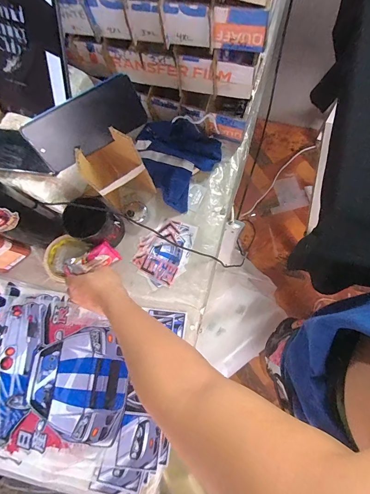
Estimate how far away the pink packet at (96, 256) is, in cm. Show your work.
Opposite edges: (65, 274), (115, 249)
Actual size: about 10.9 cm
Size in the image = sqrt((115 - 65)^2 + (274 - 249)^2) = 56 px
Focal length: about 290 px
Distance from the camera = focal length * actual size / size in the image = 290 * 10.9 / 56 = 56.4 cm
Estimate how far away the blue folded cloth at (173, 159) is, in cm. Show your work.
Opposite edges: (143, 126), (211, 171)
Actual size: about 16.7 cm
Size in the image = sqrt((211 - 143)^2 + (171 - 126)^2) = 82 px
Distance from the camera = focal length * actual size / size in the image = 290 * 16.7 / 82 = 59.1 cm
